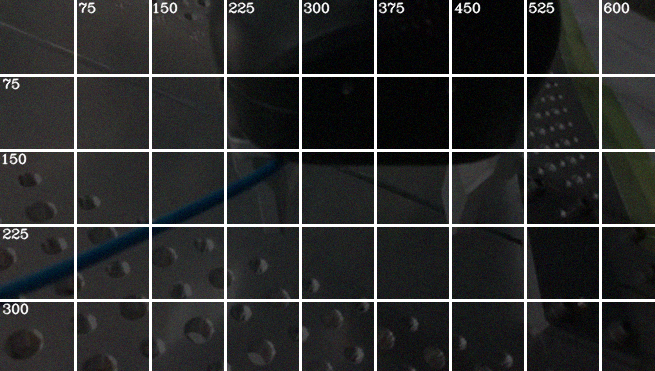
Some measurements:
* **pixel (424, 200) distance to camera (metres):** 0.227
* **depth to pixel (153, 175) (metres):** 0.177
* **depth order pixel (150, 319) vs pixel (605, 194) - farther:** pixel (605, 194)
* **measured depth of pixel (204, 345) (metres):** 0.141
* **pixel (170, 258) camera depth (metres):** 0.156
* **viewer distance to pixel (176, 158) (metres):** 0.187
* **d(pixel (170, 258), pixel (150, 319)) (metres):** 0.023
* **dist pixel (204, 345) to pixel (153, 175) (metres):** 0.070
